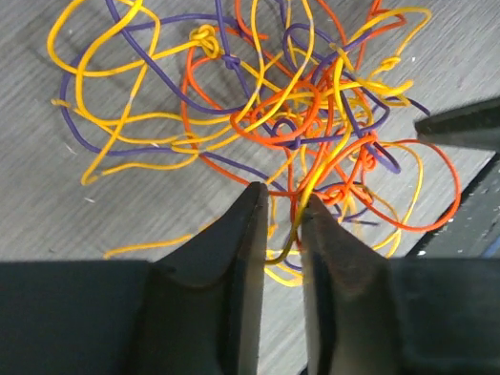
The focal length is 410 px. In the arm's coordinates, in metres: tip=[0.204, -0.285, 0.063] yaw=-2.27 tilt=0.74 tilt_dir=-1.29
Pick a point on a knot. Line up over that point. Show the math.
Knot: pixel (204, 35)
Spot straight below the gripper: (231, 157)
Error right in the image ≈ -0.012 m
Error up in the image ≈ 0.055 m
Image right, in the arm's axes = (cos(yaw), sin(yaw)) = (cos(-2.27), sin(-2.27)) = (-0.644, -0.765)
Image up, in the arm's axes = (-sin(yaw), cos(yaw)) = (0.765, -0.644)
Move = error right × image right + error up × image up = -0.012 × (-0.644, -0.765) + 0.055 × (0.765, -0.644) = (0.050, -0.026) m
New position = tip + move = (0.204, -0.285) + (0.050, -0.026) = (0.254, -0.311) m
Distance to move = √(0.050² + (-0.026)²) = 0.056 m
Lined up before moving (within 0.02 m)? 0.056 ≥ 0.02, so no
